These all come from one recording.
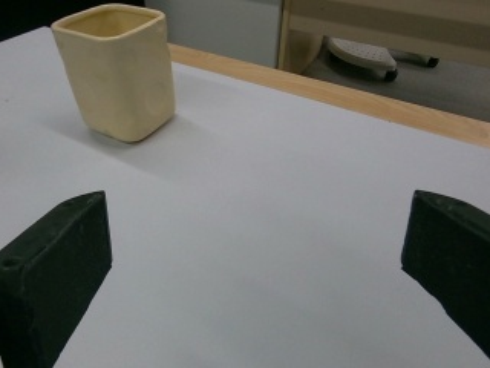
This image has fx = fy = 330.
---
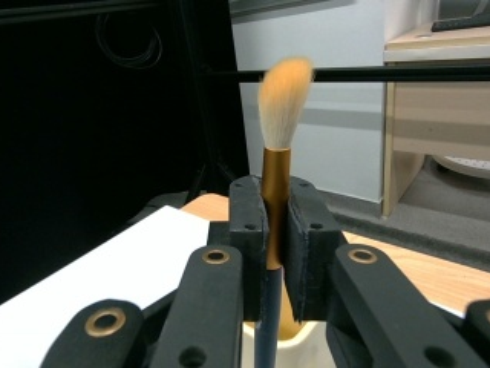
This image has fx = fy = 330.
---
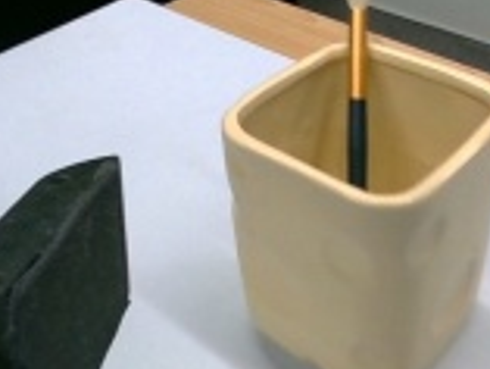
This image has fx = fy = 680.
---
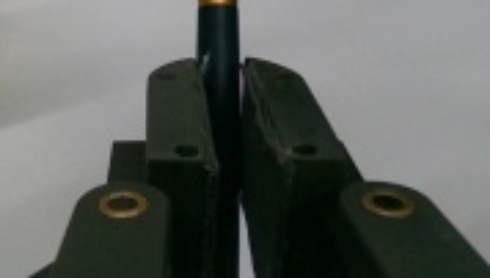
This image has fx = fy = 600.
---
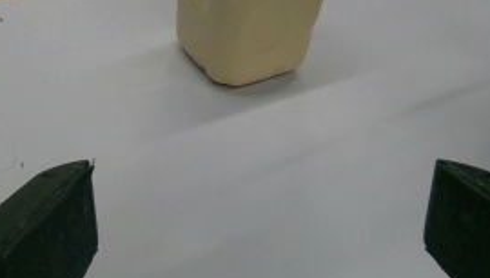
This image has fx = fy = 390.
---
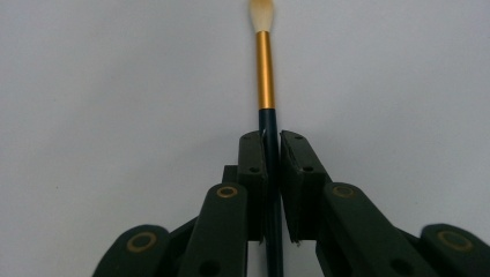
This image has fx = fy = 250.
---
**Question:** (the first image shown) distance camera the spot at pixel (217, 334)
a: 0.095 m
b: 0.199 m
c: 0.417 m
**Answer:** b

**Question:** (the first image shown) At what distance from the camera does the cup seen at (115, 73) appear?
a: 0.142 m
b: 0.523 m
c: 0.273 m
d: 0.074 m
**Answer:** c

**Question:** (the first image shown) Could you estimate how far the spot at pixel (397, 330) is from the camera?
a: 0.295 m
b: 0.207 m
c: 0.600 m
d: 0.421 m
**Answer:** b

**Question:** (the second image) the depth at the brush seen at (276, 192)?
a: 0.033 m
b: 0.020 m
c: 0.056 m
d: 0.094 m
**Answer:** d

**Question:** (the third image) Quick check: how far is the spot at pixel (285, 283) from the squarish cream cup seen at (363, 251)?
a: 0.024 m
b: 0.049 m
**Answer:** b

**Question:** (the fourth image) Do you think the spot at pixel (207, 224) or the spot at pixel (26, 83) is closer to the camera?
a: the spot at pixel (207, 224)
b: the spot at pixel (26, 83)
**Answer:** a

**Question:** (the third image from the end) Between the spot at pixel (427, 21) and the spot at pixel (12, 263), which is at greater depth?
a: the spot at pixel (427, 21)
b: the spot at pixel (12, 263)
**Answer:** a

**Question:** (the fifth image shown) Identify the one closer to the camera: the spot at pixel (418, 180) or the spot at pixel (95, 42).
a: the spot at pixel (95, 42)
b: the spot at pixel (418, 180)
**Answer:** b

